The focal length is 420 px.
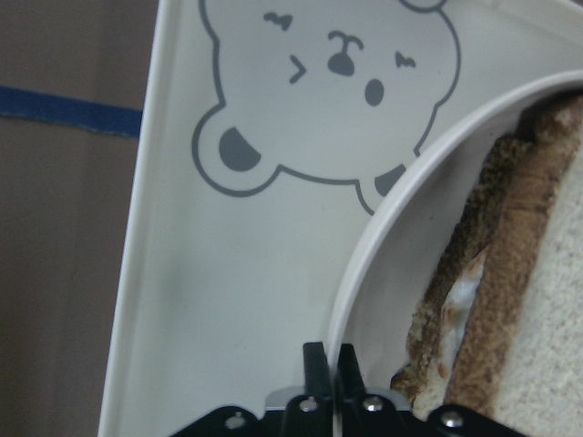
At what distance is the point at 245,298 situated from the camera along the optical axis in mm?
175

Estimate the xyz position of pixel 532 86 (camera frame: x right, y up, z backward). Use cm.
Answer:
(8.5, 4.8, -15.1)

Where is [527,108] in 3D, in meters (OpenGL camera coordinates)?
(0.086, 0.041, -0.156)

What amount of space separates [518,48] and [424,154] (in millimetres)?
95

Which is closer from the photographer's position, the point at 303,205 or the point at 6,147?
the point at 6,147

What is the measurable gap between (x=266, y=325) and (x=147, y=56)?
0.12 meters

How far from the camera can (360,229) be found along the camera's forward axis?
189 mm

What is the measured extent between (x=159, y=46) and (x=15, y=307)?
0.340 feet

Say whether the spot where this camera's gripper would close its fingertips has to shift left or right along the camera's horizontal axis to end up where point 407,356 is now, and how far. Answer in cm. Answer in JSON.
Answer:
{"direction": "right", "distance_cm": 3.6}

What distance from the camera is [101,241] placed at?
154mm

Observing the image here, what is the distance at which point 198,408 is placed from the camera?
177 mm

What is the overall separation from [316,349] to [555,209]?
10.1cm

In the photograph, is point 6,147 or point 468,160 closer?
point 6,147

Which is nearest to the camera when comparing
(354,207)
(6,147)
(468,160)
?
(6,147)

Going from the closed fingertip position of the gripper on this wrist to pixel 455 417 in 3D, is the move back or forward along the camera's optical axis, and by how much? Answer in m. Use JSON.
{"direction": "back", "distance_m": 0.057}

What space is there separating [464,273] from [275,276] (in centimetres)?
7.7

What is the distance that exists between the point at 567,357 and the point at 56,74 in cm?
21.1

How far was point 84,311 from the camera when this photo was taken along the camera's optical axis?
156 millimetres

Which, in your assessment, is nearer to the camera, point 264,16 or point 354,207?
point 264,16

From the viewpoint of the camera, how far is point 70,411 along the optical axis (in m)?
0.16

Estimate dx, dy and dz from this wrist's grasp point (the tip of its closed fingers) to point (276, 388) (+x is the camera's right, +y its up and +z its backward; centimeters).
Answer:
(-2.0, -1.8, -2.8)

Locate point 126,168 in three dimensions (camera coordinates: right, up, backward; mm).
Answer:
(-60, 19, -152)

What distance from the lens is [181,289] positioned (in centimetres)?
16.5

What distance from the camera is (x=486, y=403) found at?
16.5 centimetres

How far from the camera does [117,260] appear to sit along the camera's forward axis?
157 millimetres

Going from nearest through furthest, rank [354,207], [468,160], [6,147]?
[6,147]
[468,160]
[354,207]

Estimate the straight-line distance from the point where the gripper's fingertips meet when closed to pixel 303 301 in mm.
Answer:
34
